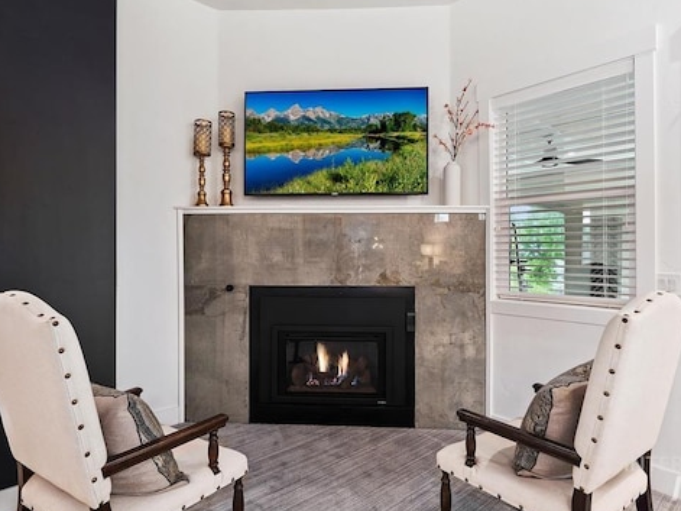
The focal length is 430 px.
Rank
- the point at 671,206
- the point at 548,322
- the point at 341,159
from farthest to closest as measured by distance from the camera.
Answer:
the point at 341,159 > the point at 548,322 > the point at 671,206

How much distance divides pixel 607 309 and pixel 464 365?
3.36 feet

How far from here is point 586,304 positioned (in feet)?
8.87

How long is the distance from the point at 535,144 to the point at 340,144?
1401 millimetres

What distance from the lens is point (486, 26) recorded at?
10.2 ft

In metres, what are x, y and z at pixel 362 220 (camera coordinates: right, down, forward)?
(0.16, -0.26, 3.15)

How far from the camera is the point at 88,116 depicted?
227 centimetres

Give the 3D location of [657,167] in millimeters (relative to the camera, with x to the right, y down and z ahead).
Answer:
(1712, -480, 2316)

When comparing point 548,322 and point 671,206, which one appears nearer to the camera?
point 671,206

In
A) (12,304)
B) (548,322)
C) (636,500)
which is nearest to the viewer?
(12,304)

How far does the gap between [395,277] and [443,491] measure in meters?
1.53

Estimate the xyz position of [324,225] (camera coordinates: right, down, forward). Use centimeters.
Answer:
(-12, -23, 317)

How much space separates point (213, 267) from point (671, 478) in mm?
3034

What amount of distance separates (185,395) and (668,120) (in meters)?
3.56

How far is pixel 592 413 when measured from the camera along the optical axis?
1.37 metres

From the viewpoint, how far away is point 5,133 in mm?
2027

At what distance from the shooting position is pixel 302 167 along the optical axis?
3376 mm

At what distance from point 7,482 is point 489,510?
7.69 feet

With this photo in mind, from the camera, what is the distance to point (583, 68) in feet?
8.50

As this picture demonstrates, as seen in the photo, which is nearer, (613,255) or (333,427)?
(613,255)

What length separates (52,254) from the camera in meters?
2.17

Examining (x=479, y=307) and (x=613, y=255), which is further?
(x=479, y=307)

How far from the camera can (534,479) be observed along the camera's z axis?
5.23 ft
